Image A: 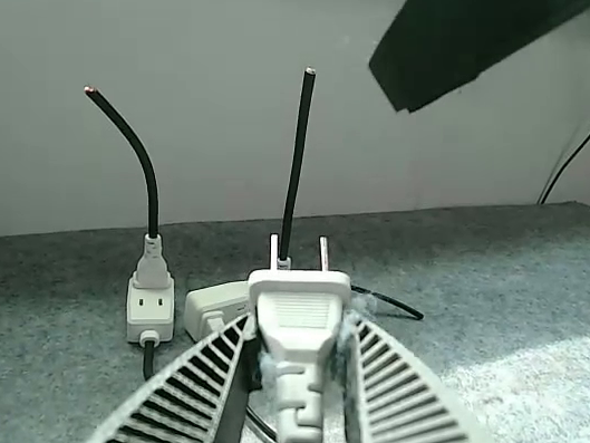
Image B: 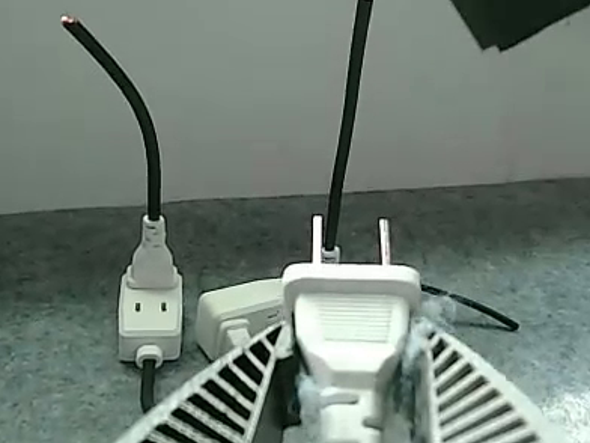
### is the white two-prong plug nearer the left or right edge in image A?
left

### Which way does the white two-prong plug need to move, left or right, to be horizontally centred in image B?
right

